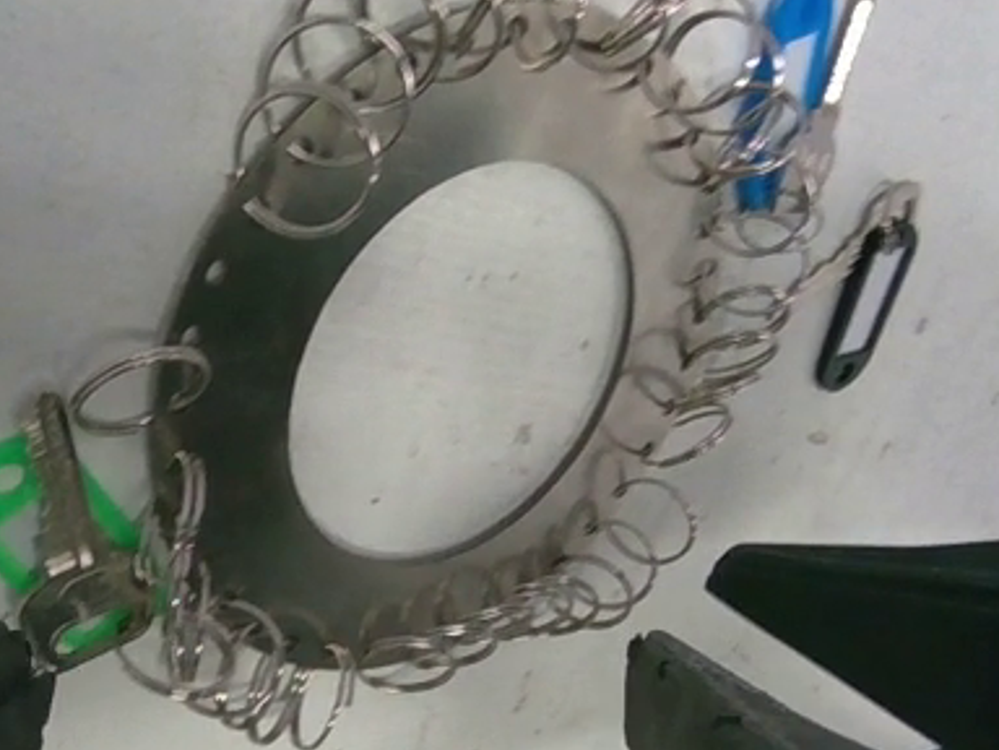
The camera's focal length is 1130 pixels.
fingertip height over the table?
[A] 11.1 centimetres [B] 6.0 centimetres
B

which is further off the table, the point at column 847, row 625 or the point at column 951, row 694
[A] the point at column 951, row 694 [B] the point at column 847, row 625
A

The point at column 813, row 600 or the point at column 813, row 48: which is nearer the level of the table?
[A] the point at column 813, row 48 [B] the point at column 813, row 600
A

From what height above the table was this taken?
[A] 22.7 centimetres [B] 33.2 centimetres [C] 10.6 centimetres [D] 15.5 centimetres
D

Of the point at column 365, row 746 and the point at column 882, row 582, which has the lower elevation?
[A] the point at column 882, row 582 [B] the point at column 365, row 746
B

